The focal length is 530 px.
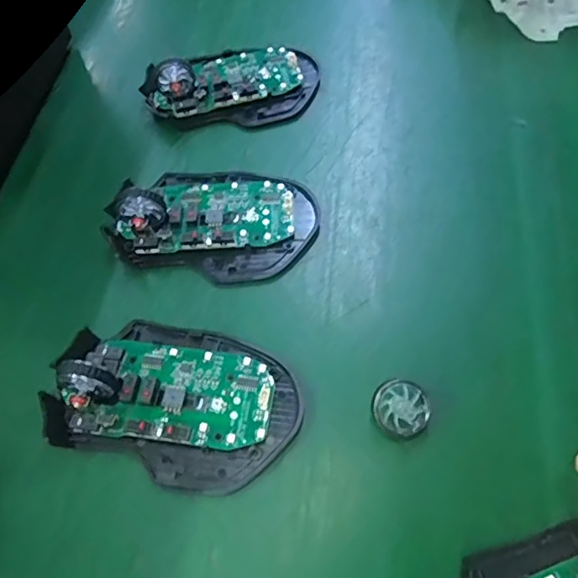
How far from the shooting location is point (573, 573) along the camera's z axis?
205mm

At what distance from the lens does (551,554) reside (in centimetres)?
21.2

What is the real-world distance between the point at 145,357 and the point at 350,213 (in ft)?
0.463

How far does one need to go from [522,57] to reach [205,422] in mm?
326

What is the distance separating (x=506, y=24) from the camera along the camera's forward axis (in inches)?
14.70

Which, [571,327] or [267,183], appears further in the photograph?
[267,183]

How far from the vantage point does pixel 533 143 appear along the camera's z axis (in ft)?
1.084

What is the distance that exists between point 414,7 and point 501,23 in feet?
0.215

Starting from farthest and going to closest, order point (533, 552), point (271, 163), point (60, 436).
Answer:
point (271, 163) → point (60, 436) → point (533, 552)

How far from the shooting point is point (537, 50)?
371 millimetres

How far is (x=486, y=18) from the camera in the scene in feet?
1.240

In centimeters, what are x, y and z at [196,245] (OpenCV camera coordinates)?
(-5.1, -2.4, 28.9)

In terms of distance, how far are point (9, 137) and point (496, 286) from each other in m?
0.309

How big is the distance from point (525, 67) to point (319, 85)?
0.466ft

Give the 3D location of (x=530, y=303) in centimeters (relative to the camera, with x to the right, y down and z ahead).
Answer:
(12.4, 0.8, 27.1)

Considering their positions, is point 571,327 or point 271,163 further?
point 271,163

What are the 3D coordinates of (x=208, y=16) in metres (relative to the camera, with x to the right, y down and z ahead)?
(-0.066, -0.223, 0.433)

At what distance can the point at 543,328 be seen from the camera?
0.862 ft

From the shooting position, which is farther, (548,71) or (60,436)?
(548,71)

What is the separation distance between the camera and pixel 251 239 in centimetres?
29.1

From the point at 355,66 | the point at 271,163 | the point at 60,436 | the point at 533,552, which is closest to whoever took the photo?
the point at 533,552

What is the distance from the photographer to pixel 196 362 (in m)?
0.256

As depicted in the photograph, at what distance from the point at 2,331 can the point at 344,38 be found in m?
0.304
